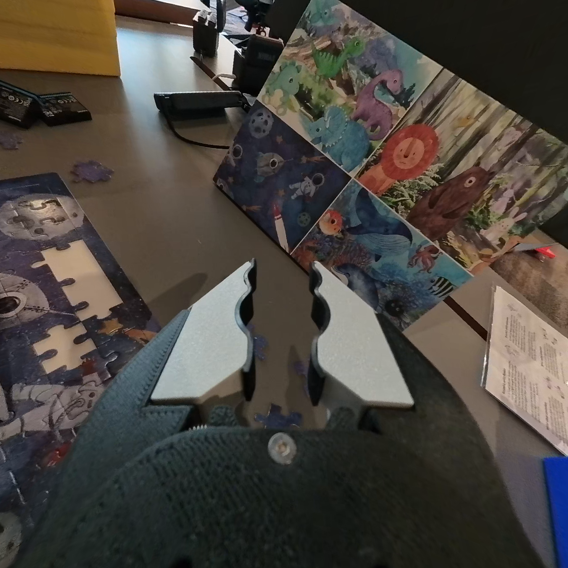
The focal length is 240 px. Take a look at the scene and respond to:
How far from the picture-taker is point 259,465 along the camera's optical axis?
1.86 inches

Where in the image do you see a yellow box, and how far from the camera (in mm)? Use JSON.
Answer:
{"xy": [58, 33], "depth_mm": 313}

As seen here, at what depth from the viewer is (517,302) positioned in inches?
15.72

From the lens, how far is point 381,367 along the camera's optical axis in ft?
0.235

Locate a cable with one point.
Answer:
(185,139)

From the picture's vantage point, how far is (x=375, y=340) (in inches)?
3.16

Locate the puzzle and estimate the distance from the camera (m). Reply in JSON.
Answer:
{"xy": [40, 270], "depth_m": 0.202}

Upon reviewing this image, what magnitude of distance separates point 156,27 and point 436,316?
32.02 inches

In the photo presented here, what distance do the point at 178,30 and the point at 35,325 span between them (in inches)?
28.90

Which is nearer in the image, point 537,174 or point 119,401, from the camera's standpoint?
point 119,401

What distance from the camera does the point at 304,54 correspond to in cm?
24.9

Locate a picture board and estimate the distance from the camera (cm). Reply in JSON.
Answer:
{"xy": [384, 159], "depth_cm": 23.6}

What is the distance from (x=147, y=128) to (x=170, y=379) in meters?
0.407

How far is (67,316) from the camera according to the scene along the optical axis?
191 millimetres

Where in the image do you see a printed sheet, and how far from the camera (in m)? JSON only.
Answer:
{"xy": [528, 362], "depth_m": 0.330}

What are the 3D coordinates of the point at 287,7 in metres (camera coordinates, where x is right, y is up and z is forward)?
(0.004, 0.304, 0.263)

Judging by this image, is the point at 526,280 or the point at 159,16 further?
the point at 526,280

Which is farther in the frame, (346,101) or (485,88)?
(346,101)

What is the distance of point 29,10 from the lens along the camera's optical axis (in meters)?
0.286

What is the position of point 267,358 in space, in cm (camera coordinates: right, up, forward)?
(-1.5, -7.0, 22.4)

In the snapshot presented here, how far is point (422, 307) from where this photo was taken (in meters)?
0.244

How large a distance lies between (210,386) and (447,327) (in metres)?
0.353
